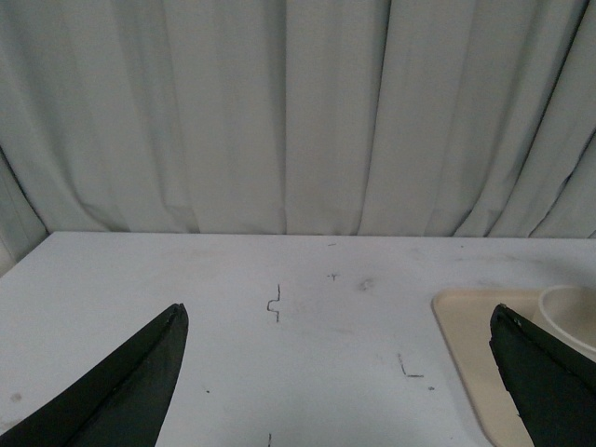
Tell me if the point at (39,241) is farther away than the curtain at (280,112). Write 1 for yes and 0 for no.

1

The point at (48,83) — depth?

47.5 centimeters

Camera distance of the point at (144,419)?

7.9 centimeters

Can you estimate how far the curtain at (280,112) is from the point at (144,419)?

44.9 centimeters

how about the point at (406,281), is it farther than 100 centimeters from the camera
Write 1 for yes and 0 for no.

0

